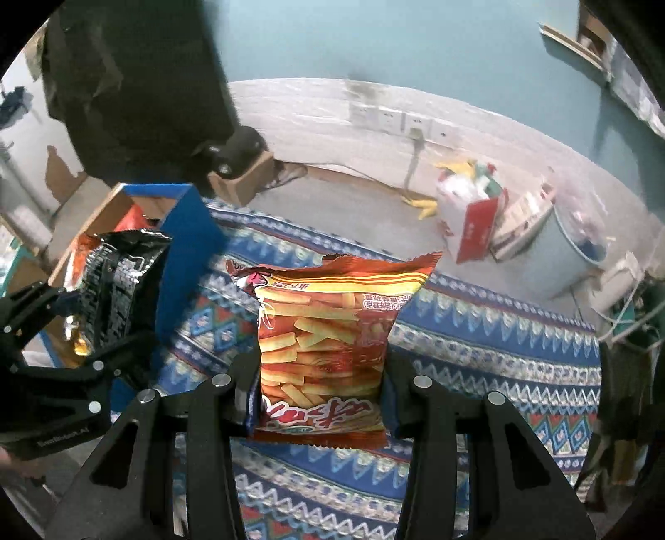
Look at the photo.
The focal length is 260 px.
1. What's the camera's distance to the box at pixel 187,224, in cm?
29.9
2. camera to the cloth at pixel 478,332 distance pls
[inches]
10.4
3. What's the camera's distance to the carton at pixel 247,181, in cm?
91.1
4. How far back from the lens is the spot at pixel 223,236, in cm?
37.8
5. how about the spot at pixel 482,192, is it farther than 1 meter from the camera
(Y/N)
N.
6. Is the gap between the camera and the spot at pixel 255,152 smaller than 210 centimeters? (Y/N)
Y.
